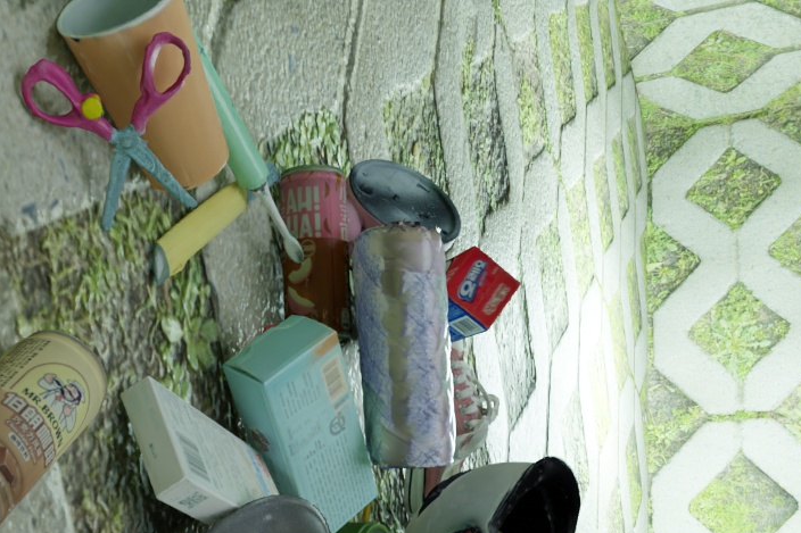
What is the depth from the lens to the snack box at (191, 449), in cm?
70.8
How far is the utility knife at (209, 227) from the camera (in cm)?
79.0
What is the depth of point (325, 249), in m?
0.860
